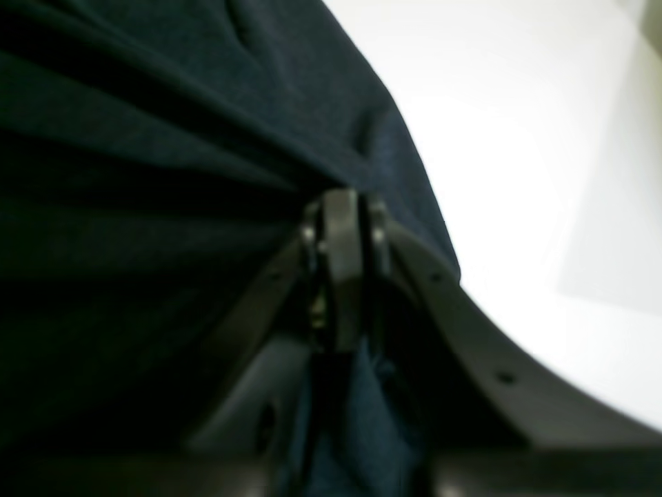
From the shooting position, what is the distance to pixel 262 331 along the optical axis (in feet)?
0.227

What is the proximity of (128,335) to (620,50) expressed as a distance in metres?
0.397

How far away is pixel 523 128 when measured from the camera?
0.228 meters

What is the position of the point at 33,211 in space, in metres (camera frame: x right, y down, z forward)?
(-0.087, -0.011, 0.116)

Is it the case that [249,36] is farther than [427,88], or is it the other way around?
[427,88]

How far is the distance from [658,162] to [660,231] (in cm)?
6.1

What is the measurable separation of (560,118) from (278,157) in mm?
211

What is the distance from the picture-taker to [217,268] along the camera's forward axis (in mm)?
130

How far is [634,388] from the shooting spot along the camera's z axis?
22.9cm

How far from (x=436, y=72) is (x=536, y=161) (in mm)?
85

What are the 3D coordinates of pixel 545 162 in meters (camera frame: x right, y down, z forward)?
(0.137, -0.055, 0.231)

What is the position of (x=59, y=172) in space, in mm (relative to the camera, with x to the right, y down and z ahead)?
(-83, -23, 121)

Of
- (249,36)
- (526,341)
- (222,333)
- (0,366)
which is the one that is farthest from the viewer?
(526,341)

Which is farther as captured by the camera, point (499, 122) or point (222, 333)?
point (499, 122)

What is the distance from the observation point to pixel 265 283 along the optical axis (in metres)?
0.083

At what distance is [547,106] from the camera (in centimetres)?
24.2

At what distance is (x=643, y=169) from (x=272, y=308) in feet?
1.088

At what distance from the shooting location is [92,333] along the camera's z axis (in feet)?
0.381

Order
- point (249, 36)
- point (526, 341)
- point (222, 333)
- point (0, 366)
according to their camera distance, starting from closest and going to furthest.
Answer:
point (222, 333) < point (0, 366) < point (249, 36) < point (526, 341)

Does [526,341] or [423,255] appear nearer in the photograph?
[423,255]

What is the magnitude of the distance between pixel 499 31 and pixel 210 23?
18.6 centimetres

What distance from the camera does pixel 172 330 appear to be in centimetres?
12.2

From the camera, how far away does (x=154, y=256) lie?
124mm
